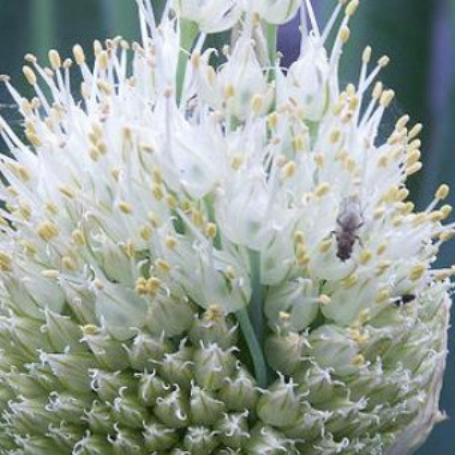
**Question:** So how far away from us is the small fly at (347, 227) in this picture, in cm? Format: JSON
**Answer:** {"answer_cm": 21.0}

**Question:** So how far away from us is the flower bud at (310, 80) in this picture, in cm? Format: JSON
**Answer:** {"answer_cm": 21.5}

**Question:** So how far away from us is the green stem at (255, 323) in this picture, in cm? Format: JSON
**Answer:** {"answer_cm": 21.2}

**Question:** So how far away from us is pixel (398, 164) in this picture, in cm? Format: JSON
**Answer:** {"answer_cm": 22.1}

